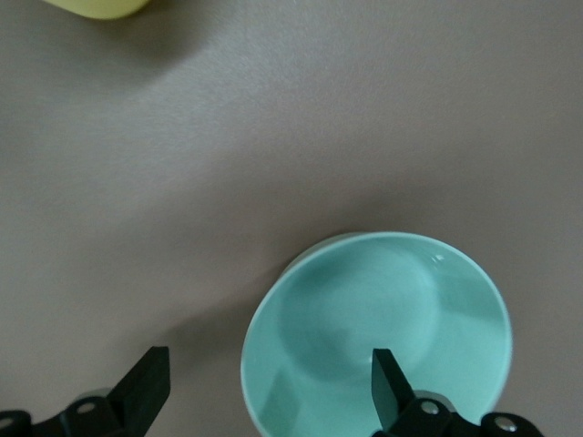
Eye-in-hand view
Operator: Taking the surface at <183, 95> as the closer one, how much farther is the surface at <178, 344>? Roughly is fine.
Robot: 3 centimetres
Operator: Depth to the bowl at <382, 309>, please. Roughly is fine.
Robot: 20 centimetres
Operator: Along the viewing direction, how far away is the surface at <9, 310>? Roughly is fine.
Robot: 18 centimetres
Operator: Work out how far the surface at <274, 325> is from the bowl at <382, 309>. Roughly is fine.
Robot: 6 centimetres
